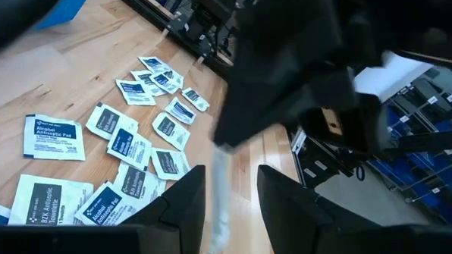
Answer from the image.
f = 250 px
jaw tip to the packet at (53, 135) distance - 20.8 centimetres.
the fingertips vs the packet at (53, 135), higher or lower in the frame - Lower.
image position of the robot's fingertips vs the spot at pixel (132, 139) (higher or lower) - Lower.
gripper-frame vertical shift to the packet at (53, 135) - Down by 2.6 centimetres.
